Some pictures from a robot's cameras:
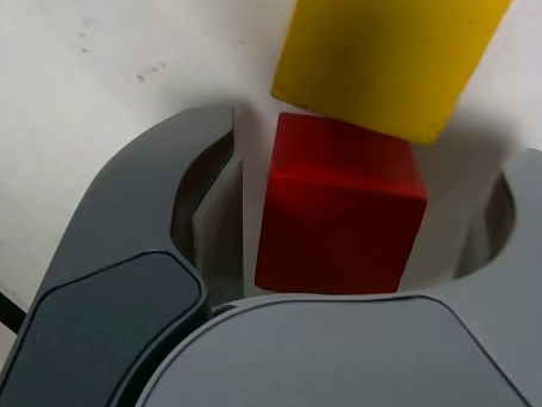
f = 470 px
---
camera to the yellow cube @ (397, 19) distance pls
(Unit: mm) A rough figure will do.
97
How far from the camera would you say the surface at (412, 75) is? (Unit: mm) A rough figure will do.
104
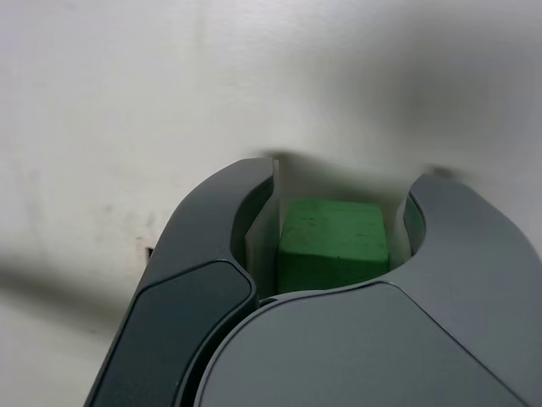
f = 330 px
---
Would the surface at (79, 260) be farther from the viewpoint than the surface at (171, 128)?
Yes
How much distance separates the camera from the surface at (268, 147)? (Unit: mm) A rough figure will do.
144
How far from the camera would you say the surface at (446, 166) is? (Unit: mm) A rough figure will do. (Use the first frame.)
151
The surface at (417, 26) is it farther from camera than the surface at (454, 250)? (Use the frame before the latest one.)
No
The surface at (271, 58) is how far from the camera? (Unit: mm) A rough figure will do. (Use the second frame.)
124
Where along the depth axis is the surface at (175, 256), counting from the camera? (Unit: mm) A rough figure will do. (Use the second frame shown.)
79
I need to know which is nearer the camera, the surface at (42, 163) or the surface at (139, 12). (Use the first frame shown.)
surface at (139, 12)
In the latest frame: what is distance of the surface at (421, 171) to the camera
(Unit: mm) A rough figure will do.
134
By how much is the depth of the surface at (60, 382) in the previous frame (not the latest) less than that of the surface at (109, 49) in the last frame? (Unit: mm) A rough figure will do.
76
